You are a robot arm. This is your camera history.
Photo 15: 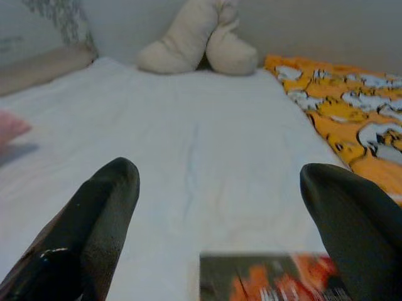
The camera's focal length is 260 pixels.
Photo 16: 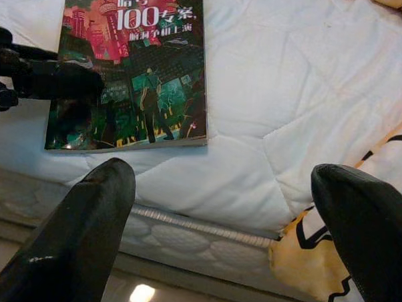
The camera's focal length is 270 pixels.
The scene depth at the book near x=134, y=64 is 10.1 inches.
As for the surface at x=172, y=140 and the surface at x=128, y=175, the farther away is the surface at x=172, y=140.
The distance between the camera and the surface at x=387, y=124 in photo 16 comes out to 9.7 inches.
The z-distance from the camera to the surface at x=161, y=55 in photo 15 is 37.3 inches.
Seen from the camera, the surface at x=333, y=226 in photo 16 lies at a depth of 3.5 inches.
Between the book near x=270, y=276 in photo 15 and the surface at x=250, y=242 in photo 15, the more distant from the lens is the surface at x=250, y=242 in photo 15.
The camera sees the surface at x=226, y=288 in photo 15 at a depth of 9.2 inches.
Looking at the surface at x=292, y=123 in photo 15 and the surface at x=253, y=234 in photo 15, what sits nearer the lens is the surface at x=253, y=234 in photo 15.
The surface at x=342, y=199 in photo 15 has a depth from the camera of 3.0 inches.
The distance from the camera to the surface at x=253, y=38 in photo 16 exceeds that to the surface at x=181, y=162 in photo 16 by 1.9 inches.
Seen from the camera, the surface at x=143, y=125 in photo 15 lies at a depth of 22.2 inches.
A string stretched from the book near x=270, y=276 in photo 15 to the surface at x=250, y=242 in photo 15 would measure 2.1 inches.
